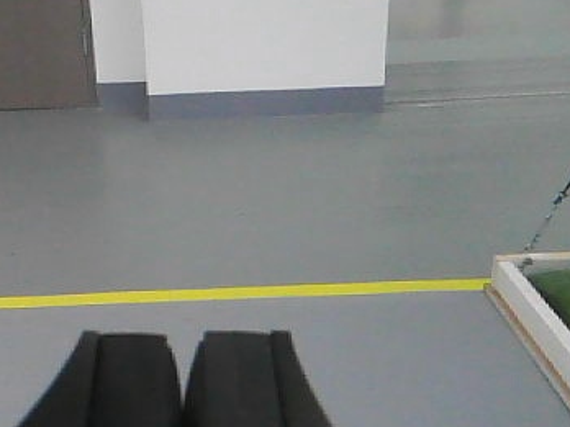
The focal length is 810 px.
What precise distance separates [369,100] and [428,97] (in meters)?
0.280

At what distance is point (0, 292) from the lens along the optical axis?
6.456 ft

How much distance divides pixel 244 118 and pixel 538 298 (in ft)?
5.686

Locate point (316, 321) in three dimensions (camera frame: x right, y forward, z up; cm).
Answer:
(7.0, 186.2, -24.3)

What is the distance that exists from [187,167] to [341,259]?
829 millimetres

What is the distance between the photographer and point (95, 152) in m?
2.913

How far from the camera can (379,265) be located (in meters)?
2.114

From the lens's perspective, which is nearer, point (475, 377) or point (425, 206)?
point (475, 377)

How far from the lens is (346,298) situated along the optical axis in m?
1.959

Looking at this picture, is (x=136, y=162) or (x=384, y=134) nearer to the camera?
(x=136, y=162)

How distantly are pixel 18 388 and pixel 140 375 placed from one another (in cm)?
161.7

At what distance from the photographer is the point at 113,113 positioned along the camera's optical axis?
10.981 feet

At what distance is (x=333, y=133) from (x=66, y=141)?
101.9 centimetres

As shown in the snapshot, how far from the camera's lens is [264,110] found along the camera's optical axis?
3.308 m

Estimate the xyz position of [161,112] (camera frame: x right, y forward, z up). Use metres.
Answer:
(-0.502, 3.259, 0.415)

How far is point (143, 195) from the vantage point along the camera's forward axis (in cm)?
254.4

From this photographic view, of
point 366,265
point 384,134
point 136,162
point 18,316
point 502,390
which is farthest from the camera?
point 384,134

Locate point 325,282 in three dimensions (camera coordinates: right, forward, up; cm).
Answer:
(9.7, 202.8, -16.8)

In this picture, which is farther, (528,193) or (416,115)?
(416,115)

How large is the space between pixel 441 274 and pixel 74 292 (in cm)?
90.9

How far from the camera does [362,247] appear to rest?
220.4 centimetres

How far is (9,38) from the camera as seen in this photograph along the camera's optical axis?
329.4 cm

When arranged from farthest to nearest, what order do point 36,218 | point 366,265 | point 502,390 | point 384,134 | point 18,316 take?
point 384,134 → point 36,218 → point 366,265 → point 18,316 → point 502,390
